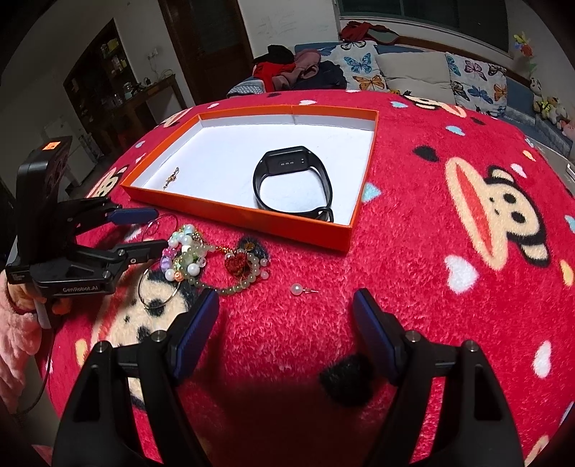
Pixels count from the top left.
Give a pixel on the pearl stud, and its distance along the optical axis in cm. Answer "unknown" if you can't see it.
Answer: (297, 288), 14.4 cm
